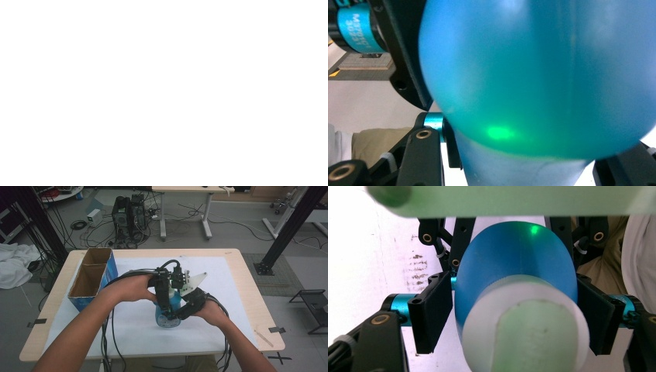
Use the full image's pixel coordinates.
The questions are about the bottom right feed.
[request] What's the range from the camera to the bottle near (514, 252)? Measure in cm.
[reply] It's 7.3 cm away.
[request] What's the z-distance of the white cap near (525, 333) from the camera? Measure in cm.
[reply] It's about 4.8 cm away.
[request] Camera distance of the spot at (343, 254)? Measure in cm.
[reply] Its depth is about 28.9 cm.
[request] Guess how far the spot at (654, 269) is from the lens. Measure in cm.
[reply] Roughly 32.4 cm.
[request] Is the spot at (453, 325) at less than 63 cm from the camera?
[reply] yes
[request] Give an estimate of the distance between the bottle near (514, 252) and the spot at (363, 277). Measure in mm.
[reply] It's about 324 mm.
